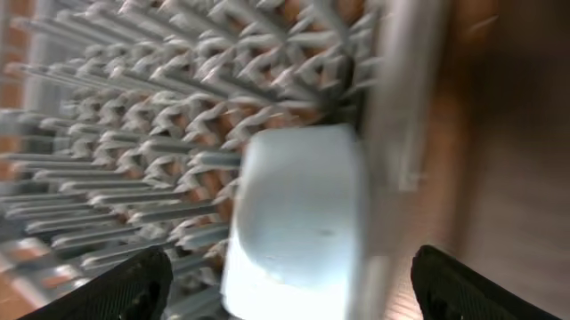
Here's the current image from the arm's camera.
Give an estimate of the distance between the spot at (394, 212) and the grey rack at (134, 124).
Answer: ~29.7 centimetres
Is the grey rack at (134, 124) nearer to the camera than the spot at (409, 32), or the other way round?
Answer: The spot at (409, 32)
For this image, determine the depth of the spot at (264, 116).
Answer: ~24.7 centimetres
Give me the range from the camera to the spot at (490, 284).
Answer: ~6.7 centimetres
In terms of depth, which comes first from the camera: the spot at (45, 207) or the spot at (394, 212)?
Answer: The spot at (394, 212)
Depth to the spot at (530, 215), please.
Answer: ~16.8 centimetres
